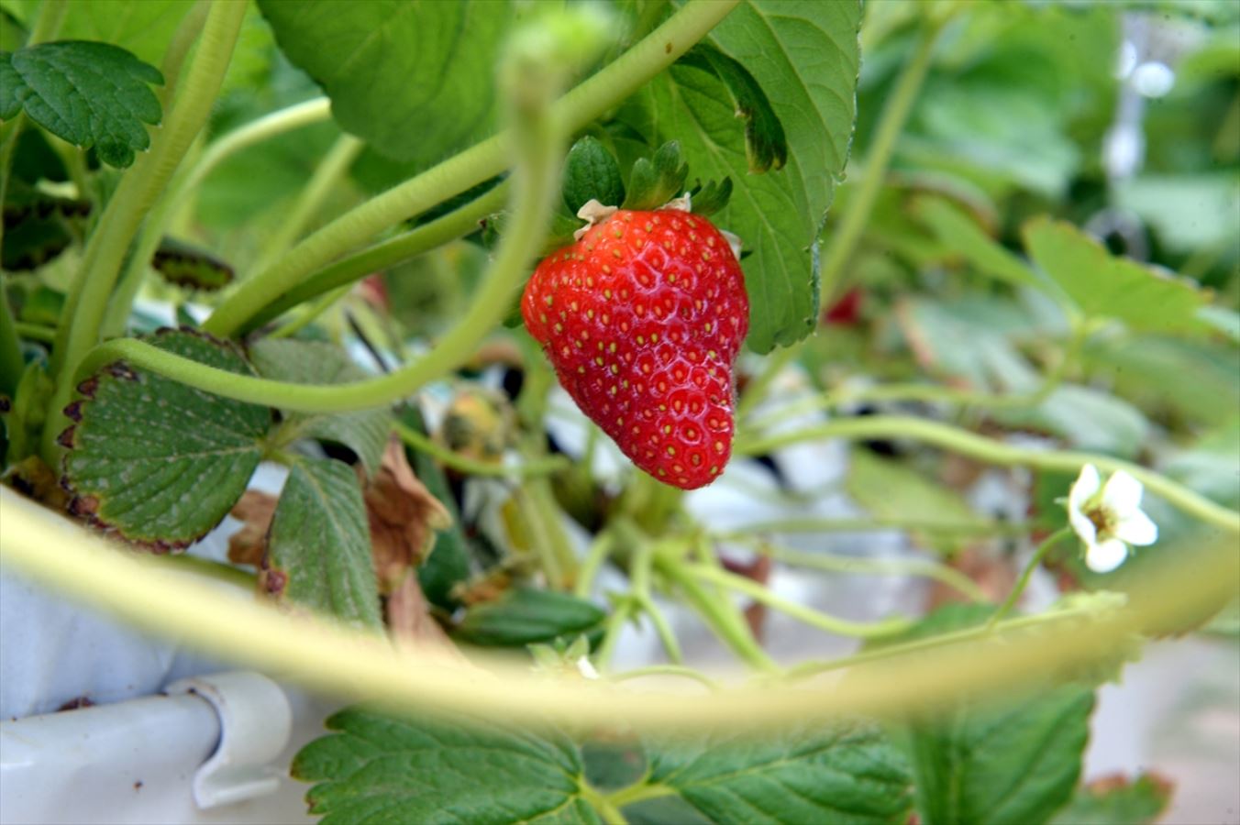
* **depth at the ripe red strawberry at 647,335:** 27.2cm.
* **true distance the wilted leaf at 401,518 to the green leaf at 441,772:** 5.6cm.
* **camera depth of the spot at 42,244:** 34.6cm.
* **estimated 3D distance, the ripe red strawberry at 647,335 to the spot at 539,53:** 9.0cm.
